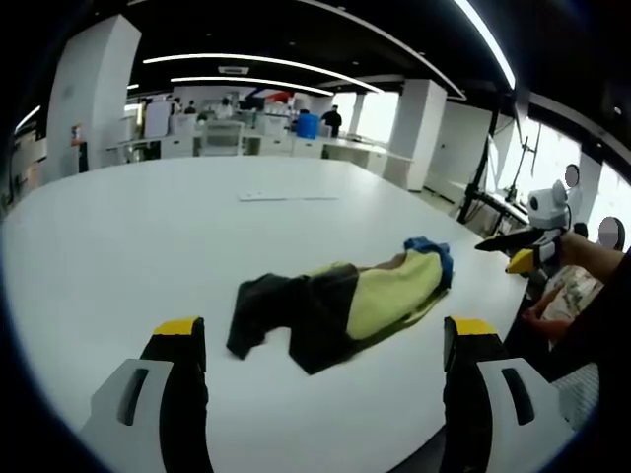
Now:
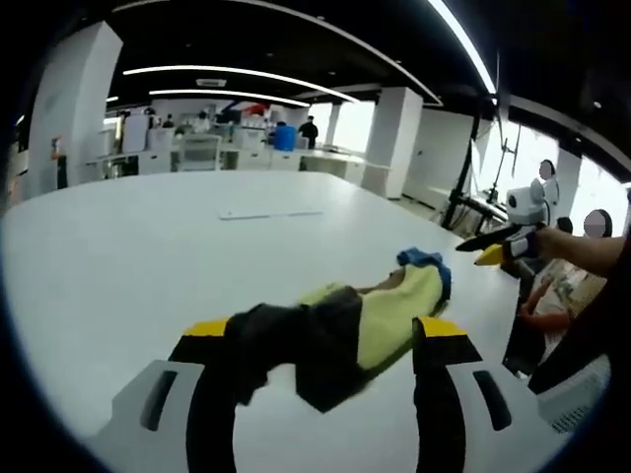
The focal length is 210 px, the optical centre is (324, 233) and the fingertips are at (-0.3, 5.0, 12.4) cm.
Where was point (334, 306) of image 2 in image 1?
[331, 279]
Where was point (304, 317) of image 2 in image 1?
[303, 287]
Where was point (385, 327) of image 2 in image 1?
[379, 303]
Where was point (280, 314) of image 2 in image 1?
[282, 283]
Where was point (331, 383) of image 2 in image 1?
[322, 349]
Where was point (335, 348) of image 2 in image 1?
[328, 318]
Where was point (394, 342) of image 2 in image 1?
[387, 318]
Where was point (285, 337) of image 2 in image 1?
[285, 303]
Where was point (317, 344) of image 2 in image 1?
[313, 311]
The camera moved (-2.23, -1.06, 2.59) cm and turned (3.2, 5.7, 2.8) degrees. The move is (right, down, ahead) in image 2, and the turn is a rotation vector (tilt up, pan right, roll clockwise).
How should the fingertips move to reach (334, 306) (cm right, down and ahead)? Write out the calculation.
Same point in image 1: (331, 279)
Lens distortion: small
With the camera's turn undone = (331, 279) rotated by (-3.2, -5.7, -2.8) degrees = (313, 292)
Disparity in x = 313 − 334 = -21 px
Pixels from centre = 313 − 324 = -11 px
Depth = (focal length × move right − pixels from centre × move ahead) / disparity = (210 × (-2.23) − (-11) × 2.59) / (-21) = (-468.3 − (-28.49)) / (-21) = -439.81 / (-21) = 20.9 cm
Right of the camera ≈ 1.1 cm
Down from the camera ≈ 7.7 cm
From the fingertips = (right, down, depth) − fingertips = (1.1, 7.7, 20.9) − (-0.3, 5.0, 12.4) = (1.4, 2.7, 8.5) cm
If I closed now, would that point be between the fingertips? no
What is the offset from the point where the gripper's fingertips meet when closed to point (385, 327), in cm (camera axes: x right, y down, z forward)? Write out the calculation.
Same point in image 1: (379, 303)
Lens distortion: too large to triangulate
Estimated depth ≈ 21.4 cm
Right of the camera ≈ 7.0 cm
Down from the camera ≈ 10.7 cm
From the fingertips = (right, down, depth) − fingertips = (7.0, 10.7, 21.4) − (-0.3, 5.0, 12.4) = (7.3, 5.7, 9.0) cm
If I closed now, would that point be between the fingertips? no
